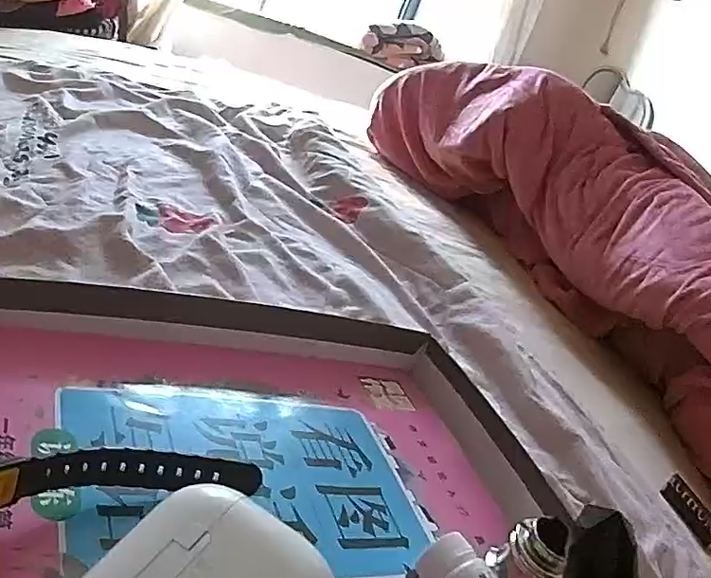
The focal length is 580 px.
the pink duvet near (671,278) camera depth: 0.60 m
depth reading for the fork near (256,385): not in the image
